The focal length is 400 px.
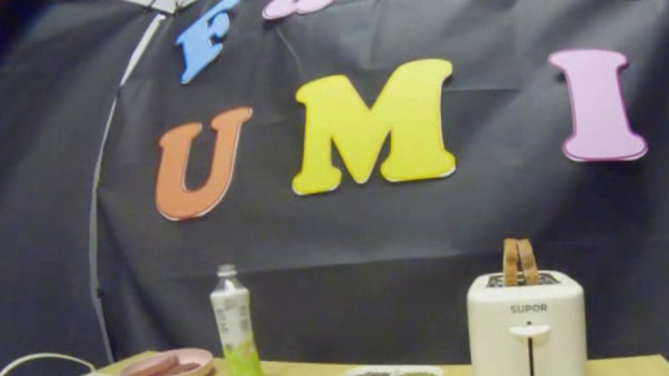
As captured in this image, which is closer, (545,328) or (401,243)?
(545,328)

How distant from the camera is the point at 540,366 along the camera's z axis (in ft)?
0.979

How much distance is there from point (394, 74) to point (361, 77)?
7.5cm

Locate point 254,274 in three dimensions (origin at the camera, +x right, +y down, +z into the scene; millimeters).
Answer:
(-186, 199, 874)

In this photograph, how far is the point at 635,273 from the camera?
0.544 m

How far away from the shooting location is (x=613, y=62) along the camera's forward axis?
654 millimetres

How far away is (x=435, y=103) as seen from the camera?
31.19 inches

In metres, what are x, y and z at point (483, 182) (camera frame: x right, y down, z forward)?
(0.272, -0.015, 0.707)

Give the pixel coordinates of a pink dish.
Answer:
[168, 366]

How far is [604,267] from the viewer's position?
57.4cm

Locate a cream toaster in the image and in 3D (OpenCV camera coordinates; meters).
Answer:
[527, 347], at (0.173, 0.169, 0.309)

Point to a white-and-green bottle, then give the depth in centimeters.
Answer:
(233,323), 57.5 centimeters

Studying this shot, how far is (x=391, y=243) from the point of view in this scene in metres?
0.754

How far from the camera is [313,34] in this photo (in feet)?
3.266

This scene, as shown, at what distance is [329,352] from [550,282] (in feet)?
1.762

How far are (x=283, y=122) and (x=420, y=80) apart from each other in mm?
324

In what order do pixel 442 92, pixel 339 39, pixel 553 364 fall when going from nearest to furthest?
pixel 553 364
pixel 442 92
pixel 339 39

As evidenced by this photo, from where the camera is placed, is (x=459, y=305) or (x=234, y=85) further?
(x=234, y=85)

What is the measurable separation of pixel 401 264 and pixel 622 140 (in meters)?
0.501

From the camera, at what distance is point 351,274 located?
0.774m
